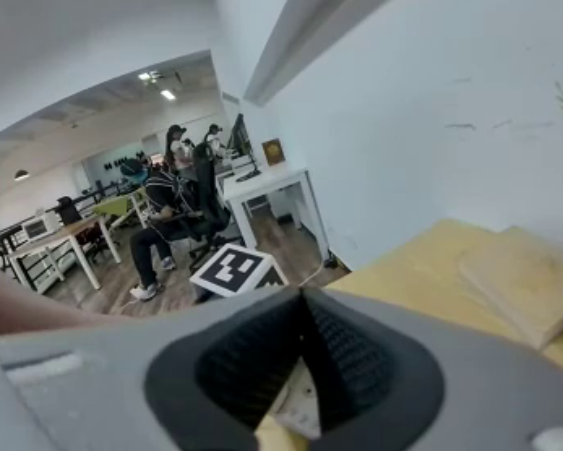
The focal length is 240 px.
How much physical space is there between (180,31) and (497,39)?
2.926 metres

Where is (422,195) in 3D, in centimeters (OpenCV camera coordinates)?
(42.4, -7.6, 66.5)

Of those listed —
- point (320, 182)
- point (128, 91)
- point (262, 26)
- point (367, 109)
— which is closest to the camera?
point (367, 109)

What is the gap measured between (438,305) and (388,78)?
0.590 m

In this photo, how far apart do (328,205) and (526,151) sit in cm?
126.2

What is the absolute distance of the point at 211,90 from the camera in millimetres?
4393

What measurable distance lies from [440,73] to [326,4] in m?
0.543

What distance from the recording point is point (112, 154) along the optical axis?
459.2 centimetres

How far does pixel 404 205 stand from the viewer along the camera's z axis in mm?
775

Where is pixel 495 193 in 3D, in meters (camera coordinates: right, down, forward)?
(0.462, -0.045, 0.418)

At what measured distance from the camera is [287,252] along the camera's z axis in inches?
93.21

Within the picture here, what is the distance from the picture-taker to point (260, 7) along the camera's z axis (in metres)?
0.808

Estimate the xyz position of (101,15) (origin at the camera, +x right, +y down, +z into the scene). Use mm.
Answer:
(-2126, -2184, 1756)

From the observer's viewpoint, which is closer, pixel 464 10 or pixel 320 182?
pixel 464 10

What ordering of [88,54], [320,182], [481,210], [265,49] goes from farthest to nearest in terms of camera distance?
1. [88,54]
2. [320,182]
3. [265,49]
4. [481,210]

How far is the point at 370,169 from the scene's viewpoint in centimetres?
88.9

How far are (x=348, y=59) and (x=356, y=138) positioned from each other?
314 mm

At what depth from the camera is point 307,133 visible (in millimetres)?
1407

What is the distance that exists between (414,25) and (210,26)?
2641 mm

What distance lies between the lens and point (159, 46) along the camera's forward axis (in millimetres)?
2045

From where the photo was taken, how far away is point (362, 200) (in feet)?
3.499

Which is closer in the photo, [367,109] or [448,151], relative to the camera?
[448,151]

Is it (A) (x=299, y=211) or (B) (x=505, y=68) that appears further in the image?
(A) (x=299, y=211)
